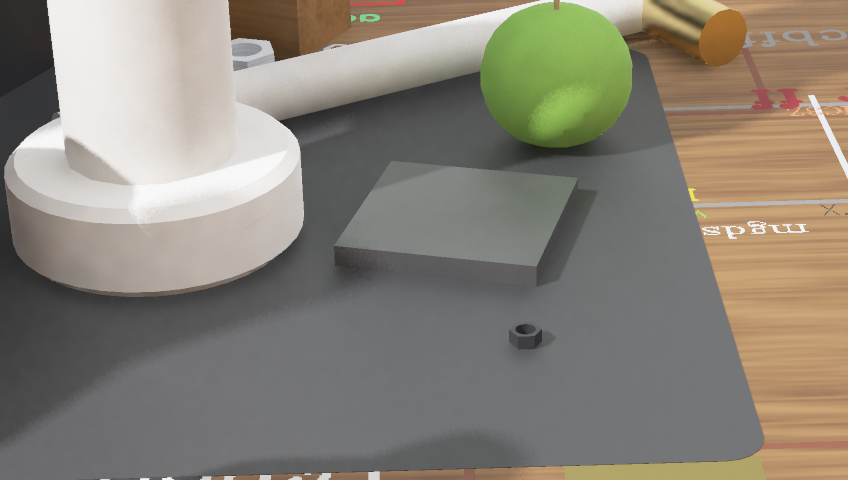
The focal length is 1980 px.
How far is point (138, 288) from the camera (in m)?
0.699
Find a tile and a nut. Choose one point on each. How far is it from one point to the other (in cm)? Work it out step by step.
Tile: pixel (459, 223), depth ≈ 73.2 cm
Nut: pixel (525, 335), depth ≈ 66.3 cm
Offset in the image plane ≈ 4.3 cm
Depth offset = 73.2 - 66.3 = 6.9 cm
Distance = √(offset in the image plane² + depth offset²) = √(4.3² + 6.9²) = 8.1 cm
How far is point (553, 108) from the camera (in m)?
0.778
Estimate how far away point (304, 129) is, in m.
0.833
